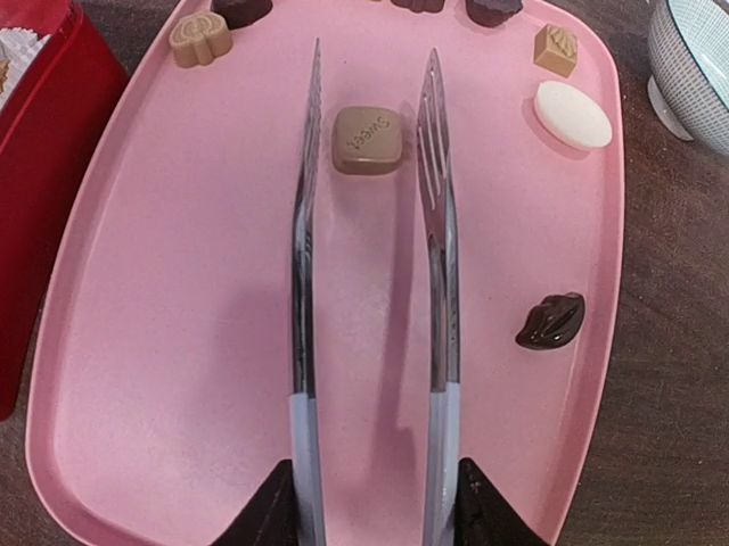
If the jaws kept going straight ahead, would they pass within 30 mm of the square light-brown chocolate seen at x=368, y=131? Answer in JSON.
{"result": false}
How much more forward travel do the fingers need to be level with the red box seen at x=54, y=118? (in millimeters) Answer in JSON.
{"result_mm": 52}
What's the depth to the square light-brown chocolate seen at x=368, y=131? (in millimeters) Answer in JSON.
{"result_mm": 138}
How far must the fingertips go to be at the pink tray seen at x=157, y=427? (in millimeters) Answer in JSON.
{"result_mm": 87}
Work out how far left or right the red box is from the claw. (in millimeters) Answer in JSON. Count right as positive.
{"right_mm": -117}
